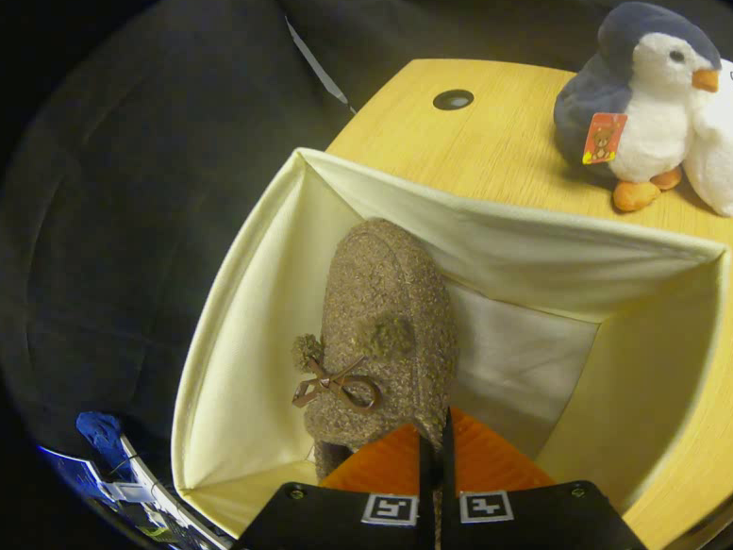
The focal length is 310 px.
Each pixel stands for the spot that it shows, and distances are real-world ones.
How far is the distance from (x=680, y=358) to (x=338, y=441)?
150 mm

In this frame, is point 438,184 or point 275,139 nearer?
point 438,184

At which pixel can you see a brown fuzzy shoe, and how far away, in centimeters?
[389,318], 13.0 centimeters

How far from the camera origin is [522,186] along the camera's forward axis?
0.875 ft

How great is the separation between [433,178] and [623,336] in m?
0.260

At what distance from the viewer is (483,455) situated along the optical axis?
0.085 metres

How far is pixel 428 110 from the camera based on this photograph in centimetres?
36.7

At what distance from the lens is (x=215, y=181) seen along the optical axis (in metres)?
0.627

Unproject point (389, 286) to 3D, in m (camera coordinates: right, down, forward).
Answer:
(0.010, 0.006, 0.139)

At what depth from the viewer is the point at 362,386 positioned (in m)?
0.125

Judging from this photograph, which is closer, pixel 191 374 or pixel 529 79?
pixel 191 374

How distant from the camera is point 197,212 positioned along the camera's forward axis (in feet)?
2.072

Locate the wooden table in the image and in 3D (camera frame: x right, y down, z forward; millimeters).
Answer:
(485, 139), at (127, -184, 308)

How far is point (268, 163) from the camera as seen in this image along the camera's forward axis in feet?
2.301

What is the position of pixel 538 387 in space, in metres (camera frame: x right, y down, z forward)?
(0.130, 0.101, 0.200)

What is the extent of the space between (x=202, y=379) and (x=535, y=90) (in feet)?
1.633

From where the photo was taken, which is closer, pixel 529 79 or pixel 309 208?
pixel 309 208

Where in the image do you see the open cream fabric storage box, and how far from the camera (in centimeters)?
[240, 318], 15.9 centimeters

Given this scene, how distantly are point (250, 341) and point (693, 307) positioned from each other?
215 millimetres

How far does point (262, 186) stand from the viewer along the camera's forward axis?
72.5cm

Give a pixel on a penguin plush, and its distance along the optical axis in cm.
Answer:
(641, 106), 12.1 cm
